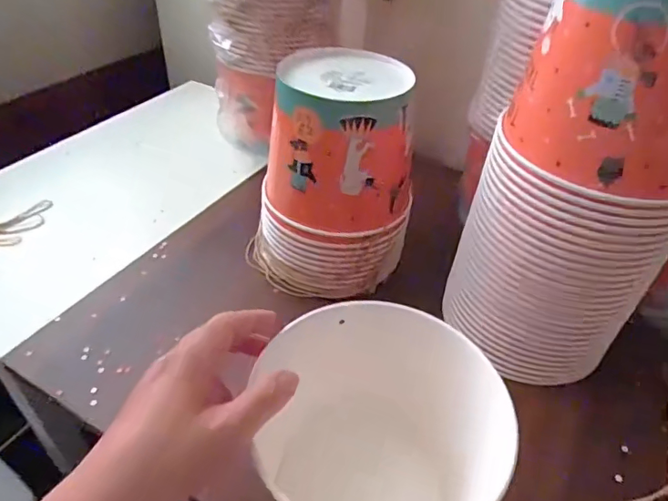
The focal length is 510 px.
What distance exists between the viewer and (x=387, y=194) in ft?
1.62

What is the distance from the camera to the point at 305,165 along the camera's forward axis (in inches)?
18.62

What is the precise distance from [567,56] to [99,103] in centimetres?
100.1

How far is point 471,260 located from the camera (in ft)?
1.63

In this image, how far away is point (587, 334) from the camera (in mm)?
460

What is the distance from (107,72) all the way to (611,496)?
3.674ft

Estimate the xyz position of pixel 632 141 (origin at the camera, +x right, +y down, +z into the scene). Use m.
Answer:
(0.190, -0.069, 0.323)

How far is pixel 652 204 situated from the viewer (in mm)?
361

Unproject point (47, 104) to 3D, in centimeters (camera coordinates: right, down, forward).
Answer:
(-53.4, -27.3, 94.7)

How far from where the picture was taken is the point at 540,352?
0.47 m

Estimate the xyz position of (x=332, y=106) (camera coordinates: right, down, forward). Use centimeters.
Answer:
(-0.2, -12.5, 43.9)

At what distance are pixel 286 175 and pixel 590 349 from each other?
0.33 m

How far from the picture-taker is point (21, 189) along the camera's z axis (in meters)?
0.68

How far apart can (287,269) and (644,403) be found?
14.41 inches

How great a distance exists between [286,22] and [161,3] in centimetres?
54.0

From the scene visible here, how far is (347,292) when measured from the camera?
551 mm

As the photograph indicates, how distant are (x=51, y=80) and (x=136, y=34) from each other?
24.3 cm

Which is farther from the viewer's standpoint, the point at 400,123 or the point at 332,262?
the point at 332,262

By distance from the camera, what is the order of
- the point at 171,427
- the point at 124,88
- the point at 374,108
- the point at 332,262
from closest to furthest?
the point at 171,427, the point at 374,108, the point at 332,262, the point at 124,88

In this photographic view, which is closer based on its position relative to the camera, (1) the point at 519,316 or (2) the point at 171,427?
(2) the point at 171,427

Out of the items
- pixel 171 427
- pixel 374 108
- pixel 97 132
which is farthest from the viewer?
pixel 97 132

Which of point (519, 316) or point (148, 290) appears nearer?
point (519, 316)

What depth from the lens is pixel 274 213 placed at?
1.728ft
